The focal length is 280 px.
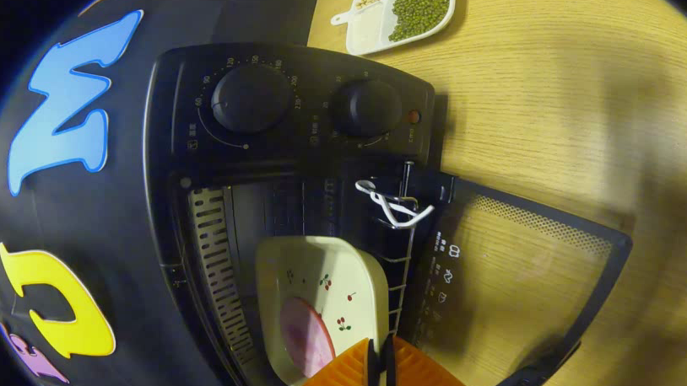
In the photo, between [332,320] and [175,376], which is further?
[175,376]

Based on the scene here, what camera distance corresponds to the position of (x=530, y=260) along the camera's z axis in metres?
0.110

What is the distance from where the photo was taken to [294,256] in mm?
197

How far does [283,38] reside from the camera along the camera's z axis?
1.237 feet

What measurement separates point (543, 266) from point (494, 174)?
0.080 metres

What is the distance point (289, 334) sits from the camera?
0.200m

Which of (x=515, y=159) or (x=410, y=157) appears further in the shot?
(x=410, y=157)

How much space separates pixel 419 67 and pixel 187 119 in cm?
19.1

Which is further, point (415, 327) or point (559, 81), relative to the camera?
point (415, 327)

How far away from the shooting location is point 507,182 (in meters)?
0.151

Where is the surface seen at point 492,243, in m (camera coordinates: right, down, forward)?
(0.082, 0.030, 0.130)

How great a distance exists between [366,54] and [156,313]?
0.553m

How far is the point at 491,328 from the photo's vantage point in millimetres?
131

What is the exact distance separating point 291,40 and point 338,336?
0.475 m

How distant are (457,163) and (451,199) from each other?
0.168 feet

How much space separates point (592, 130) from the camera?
0.322ft

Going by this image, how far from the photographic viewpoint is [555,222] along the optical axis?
91mm

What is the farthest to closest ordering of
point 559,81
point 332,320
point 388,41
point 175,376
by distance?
1. point 175,376
2. point 388,41
3. point 332,320
4. point 559,81

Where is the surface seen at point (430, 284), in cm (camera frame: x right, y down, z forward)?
(6.0, 7.3, 17.2)

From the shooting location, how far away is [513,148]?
14.6cm

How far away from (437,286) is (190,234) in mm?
160

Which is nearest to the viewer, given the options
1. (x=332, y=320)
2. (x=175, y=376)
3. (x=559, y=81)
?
(x=559, y=81)

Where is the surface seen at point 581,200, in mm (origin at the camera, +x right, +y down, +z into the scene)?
(132, -2, 108)
